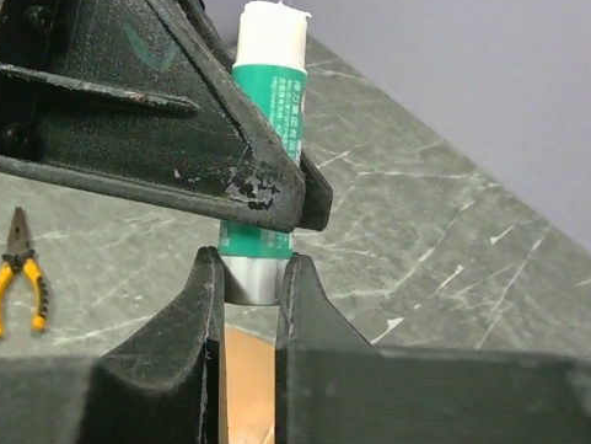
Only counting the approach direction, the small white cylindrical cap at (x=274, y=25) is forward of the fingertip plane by 4 centimetres.
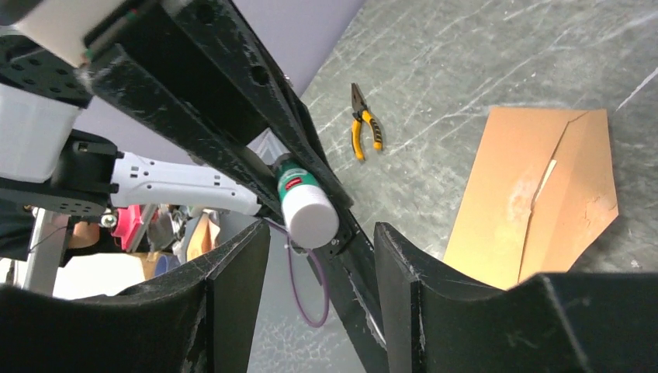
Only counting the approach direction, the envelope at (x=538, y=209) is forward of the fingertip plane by 14 centimetres.
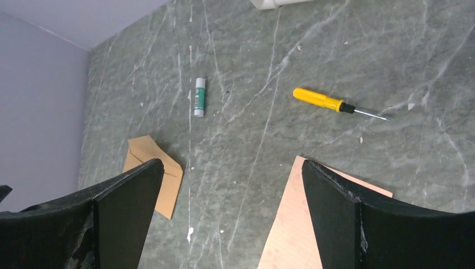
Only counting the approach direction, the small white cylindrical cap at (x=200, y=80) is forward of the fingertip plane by 34 centimetres.
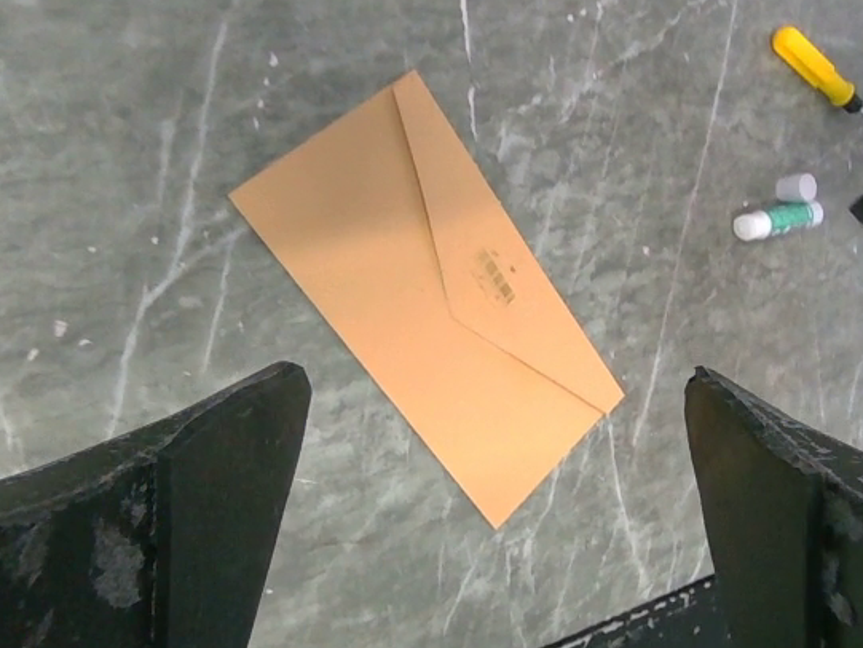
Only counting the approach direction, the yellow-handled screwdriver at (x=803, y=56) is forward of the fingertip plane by 36 centimetres.
